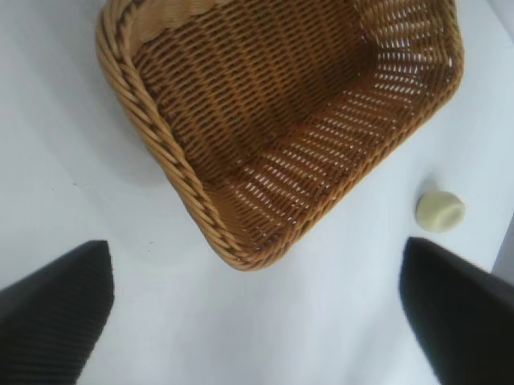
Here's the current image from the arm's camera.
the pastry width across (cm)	6
